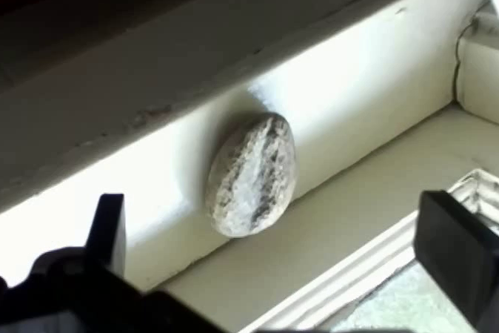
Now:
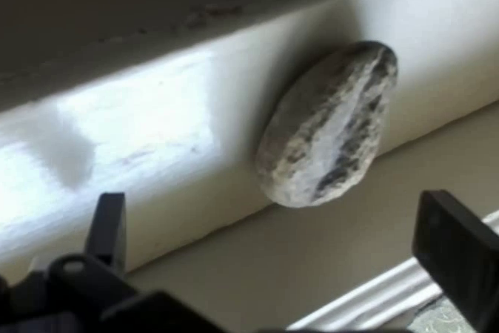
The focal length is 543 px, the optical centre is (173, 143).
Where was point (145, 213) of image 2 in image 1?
[135, 257]
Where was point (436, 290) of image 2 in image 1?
[372, 284]
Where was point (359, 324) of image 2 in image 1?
[308, 318]
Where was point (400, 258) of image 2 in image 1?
[332, 263]
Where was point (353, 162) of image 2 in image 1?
[271, 199]
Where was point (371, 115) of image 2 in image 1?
[274, 164]
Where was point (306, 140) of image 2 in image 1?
[228, 190]
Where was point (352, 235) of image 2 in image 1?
[297, 251]
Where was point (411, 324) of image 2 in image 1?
[353, 314]
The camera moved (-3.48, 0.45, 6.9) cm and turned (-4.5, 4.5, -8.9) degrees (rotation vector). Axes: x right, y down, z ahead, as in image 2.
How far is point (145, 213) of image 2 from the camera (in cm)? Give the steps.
In image 1: (135, 257)
Lens distortion: small
Without the rotation = (135, 257) rotated by (4.5, -4.5, 8.9) degrees = (79, 204)
Parallax in x = 79 - 145 = -66 px
Pixels from centre = 79 - 173 = -94 px
Depth = (focal length · move right - pixels from centre · move ahead) / parallax = (543 · (-3.48) - (-94) · 6.9) / (-66) = (-1889.64 - (-648.6)) / (-66) = -1241.04 / (-66) = 18.8 cm
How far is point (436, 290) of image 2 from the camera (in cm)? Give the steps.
In image 1: (372, 284)
Lens distortion: small
Without the rotation = (372, 284) rotated by (4.5, -4.5, 8.9) degrees = (302, 261)
Parallax in x = 302 - 436 = -134 px
Pixels from centre = 302 - 173 = 129 px
Depth = (focal length · move right - pixels from centre · move ahead) / parallax = (543 · (-3.48) - 129 · 6.9) / (-134) = (-1889.64 - 890.1) / (-134) = -2779.74 / (-134) = 20.7 cm
